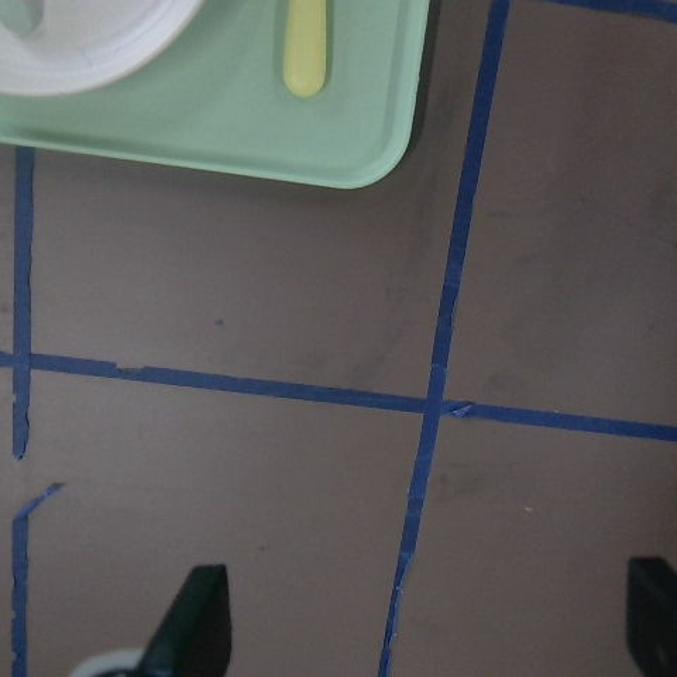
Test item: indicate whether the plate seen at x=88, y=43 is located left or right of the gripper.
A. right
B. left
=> B.
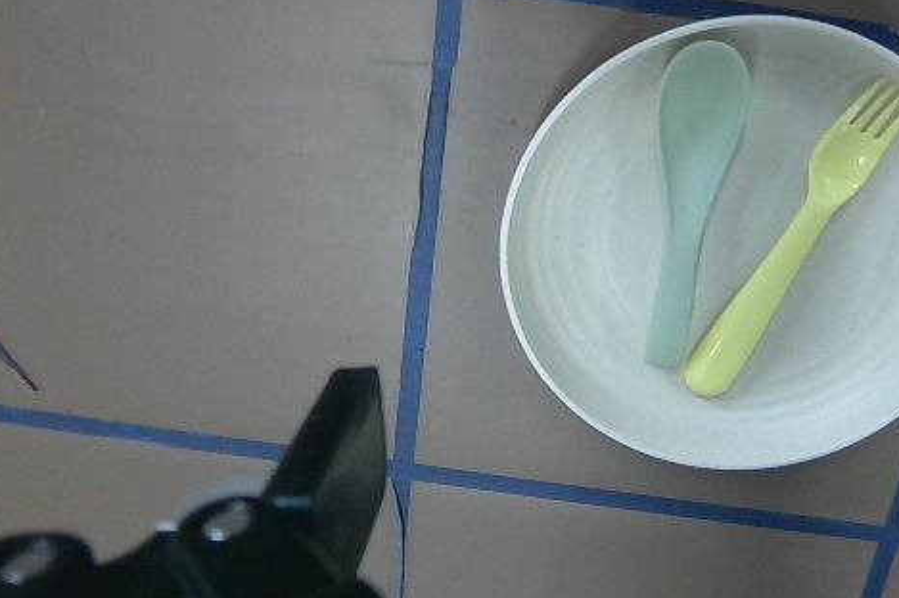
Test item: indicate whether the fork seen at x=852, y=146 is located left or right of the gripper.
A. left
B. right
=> B.
